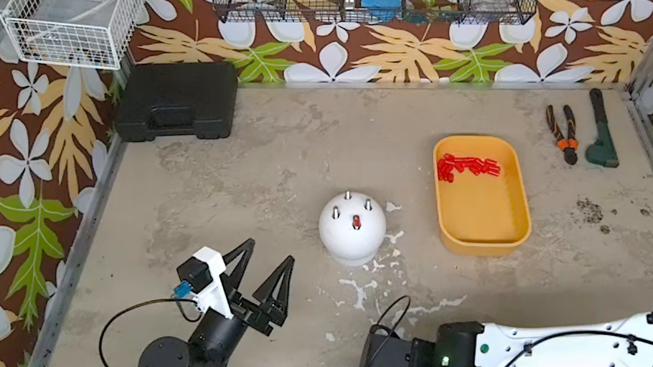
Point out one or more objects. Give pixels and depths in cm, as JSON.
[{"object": "green pipe wrench", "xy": [603, 151], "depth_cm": 109.9}, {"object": "black plastic tool case", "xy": [198, 99], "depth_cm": 120.4}, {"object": "orange handled pliers", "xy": [569, 145], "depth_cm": 110.9}]
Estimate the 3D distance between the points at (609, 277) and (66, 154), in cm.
102.2
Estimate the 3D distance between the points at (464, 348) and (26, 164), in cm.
75.5
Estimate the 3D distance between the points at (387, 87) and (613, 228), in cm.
57.0
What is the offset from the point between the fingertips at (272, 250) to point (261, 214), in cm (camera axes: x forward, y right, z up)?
28.4, -6.8, 0.9
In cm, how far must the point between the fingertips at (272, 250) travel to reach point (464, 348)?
29.6
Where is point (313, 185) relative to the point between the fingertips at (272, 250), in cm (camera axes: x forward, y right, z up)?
33.3, 2.9, 6.1
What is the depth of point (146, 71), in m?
1.185
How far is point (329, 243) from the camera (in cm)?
90.2
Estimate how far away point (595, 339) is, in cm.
48.5
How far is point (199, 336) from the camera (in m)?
0.655
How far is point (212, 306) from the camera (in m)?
0.655
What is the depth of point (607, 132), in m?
1.135
